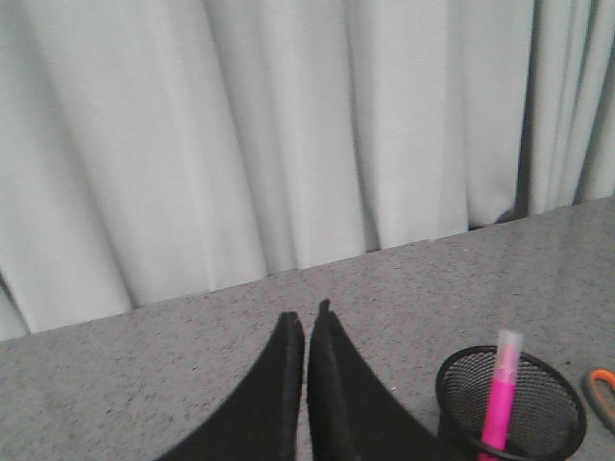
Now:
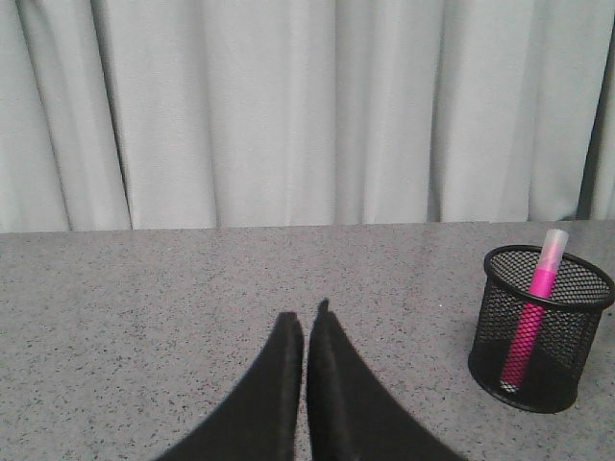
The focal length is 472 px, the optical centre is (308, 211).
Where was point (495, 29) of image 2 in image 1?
[412, 45]
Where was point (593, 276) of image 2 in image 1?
[553, 381]
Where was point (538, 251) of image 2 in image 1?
[493, 350]
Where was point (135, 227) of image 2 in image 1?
[33, 331]
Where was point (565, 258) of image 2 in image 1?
[522, 359]
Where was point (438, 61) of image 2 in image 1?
[354, 85]
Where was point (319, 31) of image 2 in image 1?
[208, 83]
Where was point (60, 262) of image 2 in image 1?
out of view
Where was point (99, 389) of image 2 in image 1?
out of view
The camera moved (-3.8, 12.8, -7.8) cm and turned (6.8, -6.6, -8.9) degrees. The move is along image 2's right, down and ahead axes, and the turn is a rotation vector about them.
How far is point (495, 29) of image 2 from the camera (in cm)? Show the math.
Match in image 1: (412, 45)
Lens distortion: small
Without the rotation = (412, 45) rotated by (-6.8, 6.6, 8.9) degrees = (487, 123)
Shift in y = 123 − 29 = 94 px
Pixels from centre = 123 − 211 = -88 px
Depth = (focal length × move down − pixels from centre × move ahead) / shift = (472 × 12.8 − (-88) × (-7.8)) / 94 = (6041.6 − 686.4) / 94 = 5355.2 / 94 = 57.0 cm
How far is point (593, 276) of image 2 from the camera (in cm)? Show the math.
Match in image 1: (553, 381)
Lens distortion: small
Without the rotation = (553, 381) rotated by (-6.8, 6.6, 8.9) degrees = (605, 508)
Shift in y = 508 − 276 = 232 px
Pixels from centre = 508 − 211 = 297 px
Depth = (focal length × move down − pixels from centre × move ahead) / shift = (472 × 12.8 − 297 × (-7.8)) / 232 = (6041.6 − (-2316.6)) / 232 = 8358.2 / 232 = 36.0 cm
